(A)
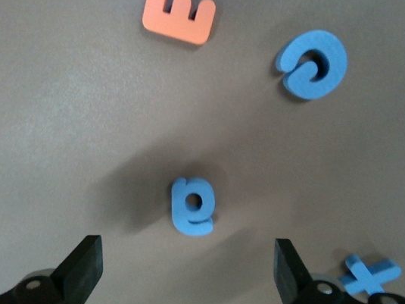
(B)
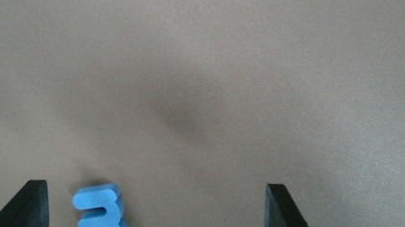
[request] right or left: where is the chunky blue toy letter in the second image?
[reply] left
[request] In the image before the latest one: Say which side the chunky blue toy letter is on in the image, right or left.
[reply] right
